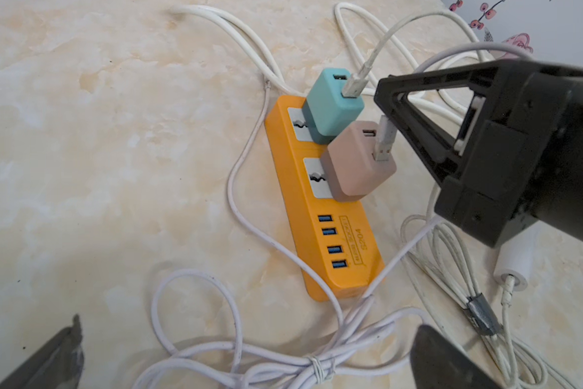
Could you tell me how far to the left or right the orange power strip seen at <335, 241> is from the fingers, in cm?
For the fingers to line up with the orange power strip seen at <335, 241>, the hand should shift 5.9 centimeters right.
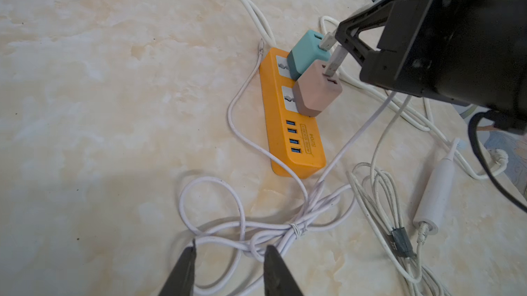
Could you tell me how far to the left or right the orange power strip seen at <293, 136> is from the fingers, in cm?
For the fingers to line up with the orange power strip seen at <293, 136>, the hand should shift 6.5 centimeters right.
